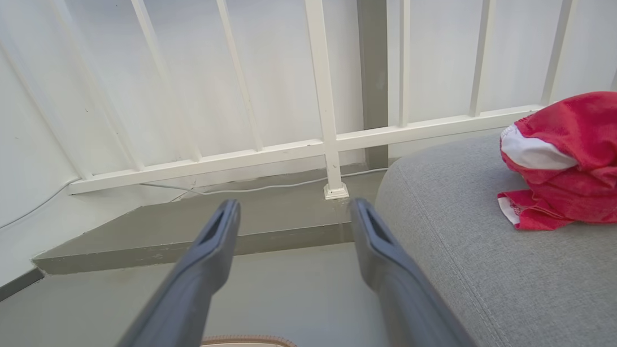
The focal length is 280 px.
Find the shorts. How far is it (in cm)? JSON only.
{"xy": [578, 157], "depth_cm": 22.0}
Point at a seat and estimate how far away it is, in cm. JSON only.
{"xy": [516, 287], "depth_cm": 23.1}
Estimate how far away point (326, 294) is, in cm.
65.3
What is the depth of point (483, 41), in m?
0.65
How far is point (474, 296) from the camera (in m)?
0.25
